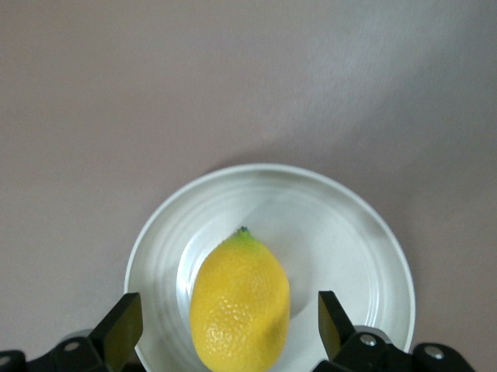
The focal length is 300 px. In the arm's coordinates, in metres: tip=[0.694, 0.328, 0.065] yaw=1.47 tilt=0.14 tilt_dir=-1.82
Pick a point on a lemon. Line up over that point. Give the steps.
Lemon: at (241, 296)
Going straight down, the gripper lands at: (234, 287)
Gap right in the picture ~ 0.005 m
Gap up in the picture ~ -0.006 m
Picture right, in the arm's axes = (cos(yaw), sin(yaw)) = (cos(1.47), sin(1.47)) = (0.101, 0.995)
Picture up, in the arm's axes = (-sin(yaw), cos(yaw)) = (-0.995, 0.101)
Move = gap right * picture right + gap up * picture up = 0.005 * (0.101, 0.995) + (-0.006) * (-0.995, 0.101) = (0.006, 0.004) m
New position = tip + move = (0.694, 0.328) + (0.006, 0.004) = (0.700, 0.332) m
Distance to move = sqrt(0.006**2 + 0.004**2) = 0.007 m
Lined up before the move (within 0.02 m)? 0.007 < 0.02, so yes
